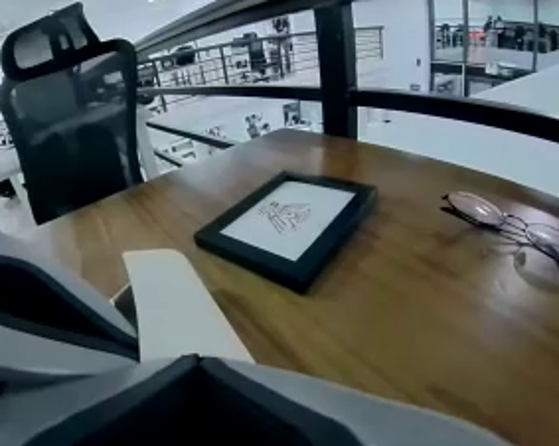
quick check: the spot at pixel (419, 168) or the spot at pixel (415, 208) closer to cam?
spot at pixel (415, 208)
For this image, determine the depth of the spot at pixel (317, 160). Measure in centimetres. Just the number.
41.1
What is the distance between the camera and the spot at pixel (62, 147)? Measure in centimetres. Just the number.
73.0
